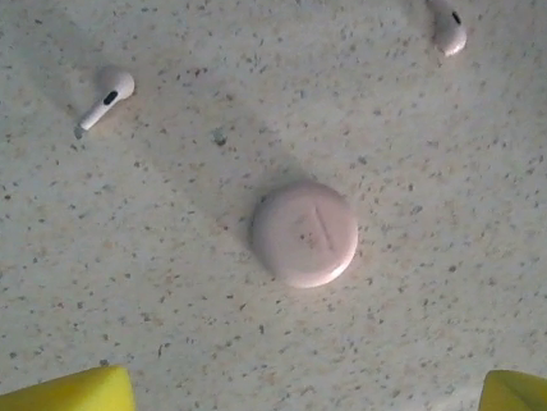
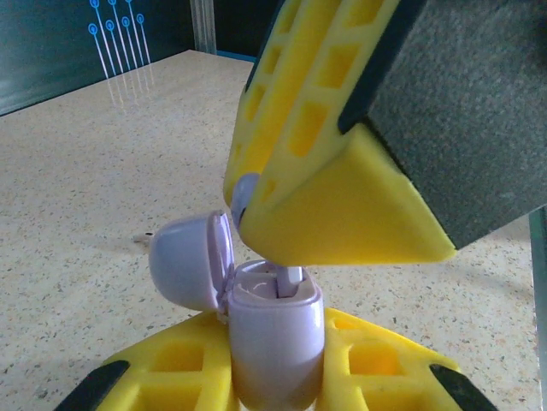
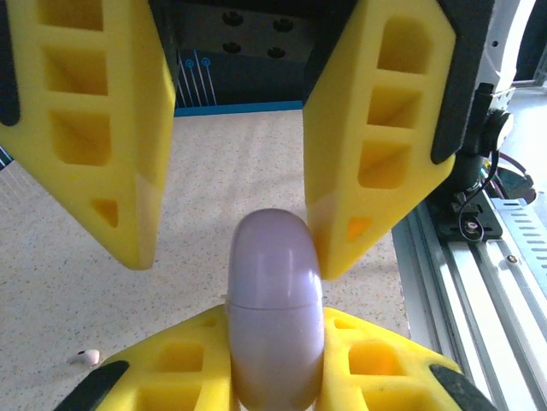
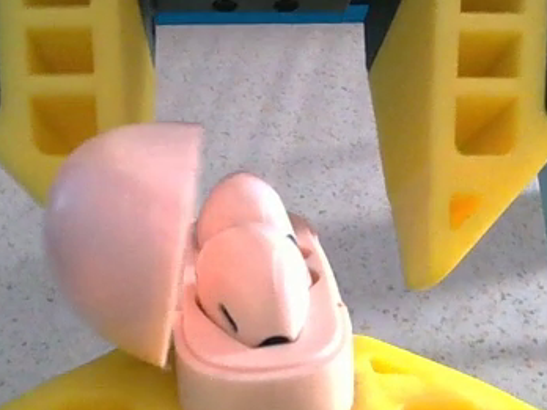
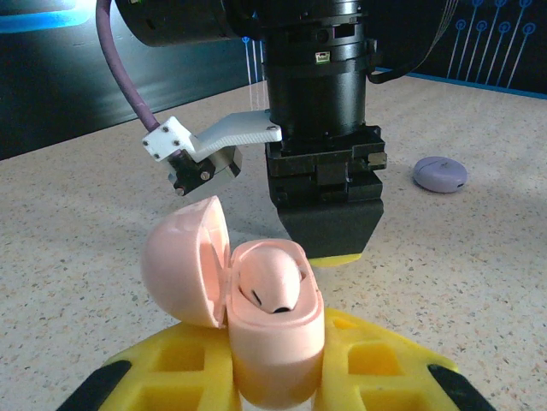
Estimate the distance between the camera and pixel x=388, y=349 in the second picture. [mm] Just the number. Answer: 66
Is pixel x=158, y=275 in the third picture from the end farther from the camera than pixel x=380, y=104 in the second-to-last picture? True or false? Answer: True
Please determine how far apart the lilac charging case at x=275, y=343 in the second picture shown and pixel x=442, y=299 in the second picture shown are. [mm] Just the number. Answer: 256
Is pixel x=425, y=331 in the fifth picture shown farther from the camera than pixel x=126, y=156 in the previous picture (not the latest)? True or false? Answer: True
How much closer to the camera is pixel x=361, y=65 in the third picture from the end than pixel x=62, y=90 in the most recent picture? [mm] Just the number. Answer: 394
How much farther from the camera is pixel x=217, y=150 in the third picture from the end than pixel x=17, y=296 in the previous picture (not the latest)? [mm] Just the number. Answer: 171
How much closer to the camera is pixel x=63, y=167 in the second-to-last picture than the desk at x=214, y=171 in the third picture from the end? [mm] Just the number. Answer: 479
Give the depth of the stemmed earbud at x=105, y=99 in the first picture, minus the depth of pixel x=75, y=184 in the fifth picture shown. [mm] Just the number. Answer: -151
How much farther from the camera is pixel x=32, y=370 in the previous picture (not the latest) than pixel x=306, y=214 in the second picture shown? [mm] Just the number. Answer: 321
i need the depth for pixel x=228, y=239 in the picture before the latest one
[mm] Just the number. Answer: 70
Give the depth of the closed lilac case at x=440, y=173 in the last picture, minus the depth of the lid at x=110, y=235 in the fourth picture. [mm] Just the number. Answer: 258
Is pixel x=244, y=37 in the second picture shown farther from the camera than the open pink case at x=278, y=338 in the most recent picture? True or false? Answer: True
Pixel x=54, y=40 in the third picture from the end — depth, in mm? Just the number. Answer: 55
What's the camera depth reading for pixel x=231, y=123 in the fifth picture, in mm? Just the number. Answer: 202
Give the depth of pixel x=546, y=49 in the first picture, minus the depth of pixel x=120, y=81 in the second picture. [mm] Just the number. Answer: -352
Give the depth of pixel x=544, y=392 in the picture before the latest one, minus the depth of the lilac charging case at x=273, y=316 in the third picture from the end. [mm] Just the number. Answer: 271
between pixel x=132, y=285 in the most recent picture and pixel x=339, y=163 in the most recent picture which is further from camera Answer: pixel x=132, y=285 in the most recent picture
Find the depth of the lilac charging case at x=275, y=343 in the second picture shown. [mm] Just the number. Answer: 60
